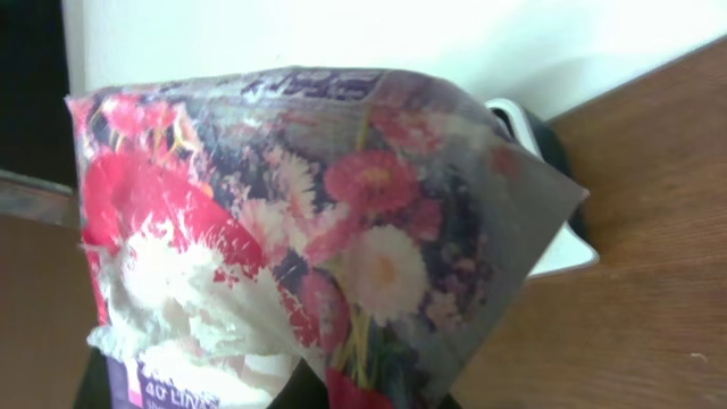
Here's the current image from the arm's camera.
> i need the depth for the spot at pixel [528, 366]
28.6 centimeters
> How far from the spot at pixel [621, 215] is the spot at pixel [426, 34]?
19.5 centimeters
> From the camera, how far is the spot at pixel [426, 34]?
27.8 centimeters
